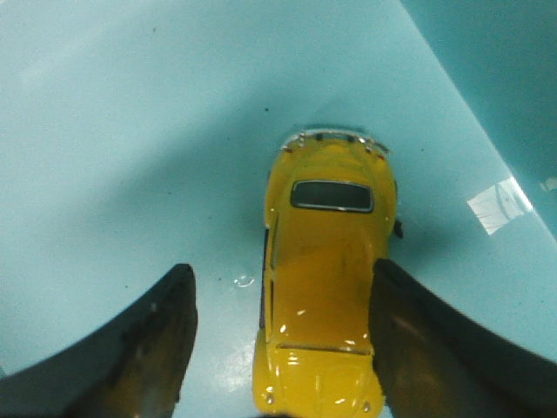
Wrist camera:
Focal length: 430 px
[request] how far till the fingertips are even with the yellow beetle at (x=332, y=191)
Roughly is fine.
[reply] 1 in
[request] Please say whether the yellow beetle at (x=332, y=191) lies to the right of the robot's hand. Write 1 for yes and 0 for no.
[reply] 1
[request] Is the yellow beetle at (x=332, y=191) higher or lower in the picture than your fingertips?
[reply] higher
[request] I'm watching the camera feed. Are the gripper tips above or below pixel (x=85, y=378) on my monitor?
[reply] above
